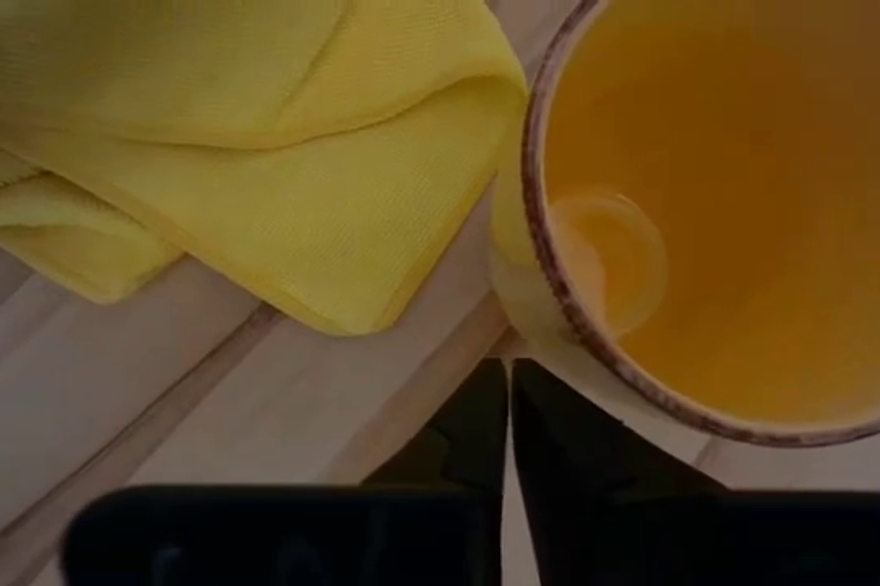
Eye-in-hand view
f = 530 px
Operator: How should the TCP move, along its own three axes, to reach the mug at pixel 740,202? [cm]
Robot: Move 6.5 centimeters right, 3.1 centimeters up and 4.9 centimeters forward.
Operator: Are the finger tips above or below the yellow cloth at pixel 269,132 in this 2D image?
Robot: The finger tips appear below the yellow cloth at pixel 269,132 in the 2D image.
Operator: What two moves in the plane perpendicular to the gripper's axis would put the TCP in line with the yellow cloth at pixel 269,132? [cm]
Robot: It's 7.2 centimeters left and 4.8 centimeters up.
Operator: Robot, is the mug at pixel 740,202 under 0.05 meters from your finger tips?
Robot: nope
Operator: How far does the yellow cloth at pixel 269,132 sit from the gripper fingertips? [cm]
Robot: 11.5 centimeters from the fingertips.
